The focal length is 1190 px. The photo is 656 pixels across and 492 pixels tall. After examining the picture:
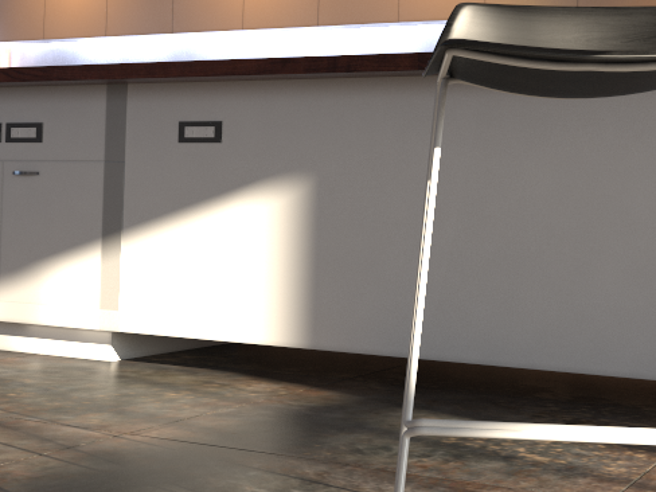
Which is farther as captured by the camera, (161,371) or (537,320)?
(161,371)

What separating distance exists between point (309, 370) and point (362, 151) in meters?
0.82

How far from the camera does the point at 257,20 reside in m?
6.70

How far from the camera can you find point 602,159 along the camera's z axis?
10.3ft

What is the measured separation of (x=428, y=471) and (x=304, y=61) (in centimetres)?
143

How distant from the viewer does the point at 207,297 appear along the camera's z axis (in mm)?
3710

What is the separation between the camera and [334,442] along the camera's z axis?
2.68 m

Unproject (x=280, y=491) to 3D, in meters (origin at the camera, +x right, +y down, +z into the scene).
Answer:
(-0.09, 0.45, 2.20)

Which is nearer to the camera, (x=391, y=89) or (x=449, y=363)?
(x=391, y=89)

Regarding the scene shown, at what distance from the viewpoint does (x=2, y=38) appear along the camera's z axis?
24.9 ft

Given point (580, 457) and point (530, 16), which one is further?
point (580, 457)

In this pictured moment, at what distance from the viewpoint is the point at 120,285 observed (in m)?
3.87

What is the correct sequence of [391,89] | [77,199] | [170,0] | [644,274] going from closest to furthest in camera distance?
[644,274] < [391,89] < [77,199] < [170,0]

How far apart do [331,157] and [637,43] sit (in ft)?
6.12

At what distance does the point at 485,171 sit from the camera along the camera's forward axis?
328cm

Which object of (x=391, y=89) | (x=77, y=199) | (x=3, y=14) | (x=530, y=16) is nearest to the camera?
(x=530, y=16)

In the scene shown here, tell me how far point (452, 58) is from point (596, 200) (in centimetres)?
176

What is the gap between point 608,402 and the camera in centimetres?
338

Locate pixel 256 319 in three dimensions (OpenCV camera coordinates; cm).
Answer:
(-22, 22, 363)

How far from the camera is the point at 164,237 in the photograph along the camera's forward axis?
3.78 metres

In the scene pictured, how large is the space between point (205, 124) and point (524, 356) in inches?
48.6

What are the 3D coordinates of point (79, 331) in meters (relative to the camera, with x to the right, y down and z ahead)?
(-0.83, 0.29, 4.01)

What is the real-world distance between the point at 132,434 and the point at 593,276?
4.18 feet
